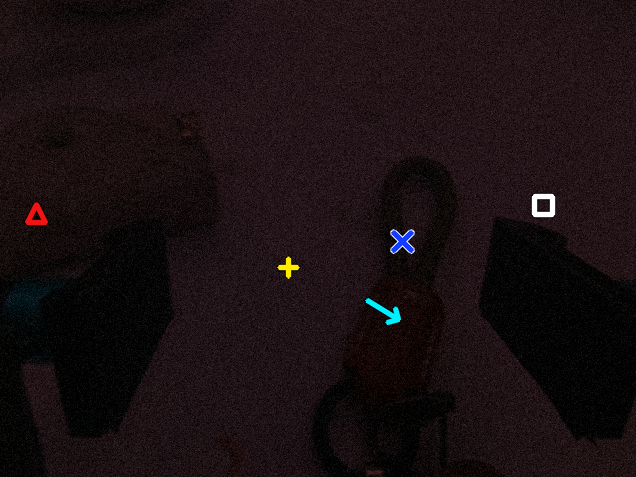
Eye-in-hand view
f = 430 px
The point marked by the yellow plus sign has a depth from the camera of 154 millimetres.
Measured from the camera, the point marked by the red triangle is 128 millimetres away.
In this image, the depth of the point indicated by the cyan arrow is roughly 130 millimetres.
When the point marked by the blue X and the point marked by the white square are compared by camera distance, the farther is the point marked by the white square.
